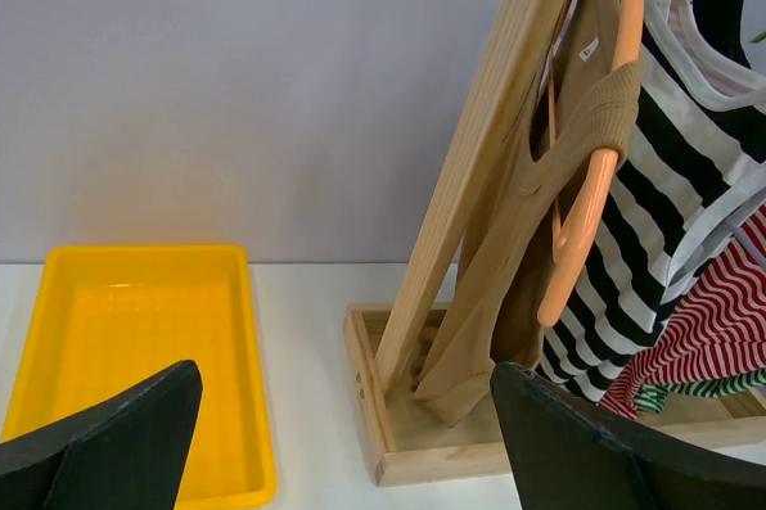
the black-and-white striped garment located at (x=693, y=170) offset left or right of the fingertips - 24 cm to the right
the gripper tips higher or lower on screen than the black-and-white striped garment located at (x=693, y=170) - lower
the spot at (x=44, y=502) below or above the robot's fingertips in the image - below
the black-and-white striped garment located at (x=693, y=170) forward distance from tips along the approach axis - 22 cm
